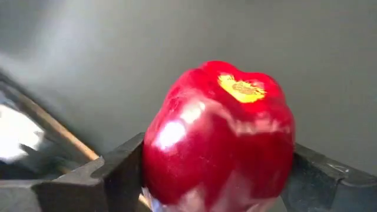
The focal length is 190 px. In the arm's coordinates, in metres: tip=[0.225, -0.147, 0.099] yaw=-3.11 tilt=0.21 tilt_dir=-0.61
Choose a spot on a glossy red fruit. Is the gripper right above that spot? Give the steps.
Glossy red fruit: pixel (219, 136)
Where the gripper would land: (207, 140)
Gap right in the image: about 0.007 m
Gap up in the image: about 0.020 m
Image right, in the arm's axes = (cos(yaw), sin(yaw)) = (cos(-3.11), sin(-3.11)) = (-1.000, -0.032)
Image up, in the arm's axes = (-sin(yaw), cos(yaw)) = (0.032, -1.000)
Move = gap right * image right + gap up * image up = 0.007 * (-1.000, -0.032) + 0.020 * (0.032, -1.000) = (-0.006, -0.020) m
Target = tip + move = (0.225, -0.147) + (-0.006, -0.020) = (0.219, -0.167) m
Distance to move = sqrt((-0.006)^2 + (-0.020)^2) = 0.021 m
Lined up (within 0.02 m)? 0.021 >= 0.02, so no
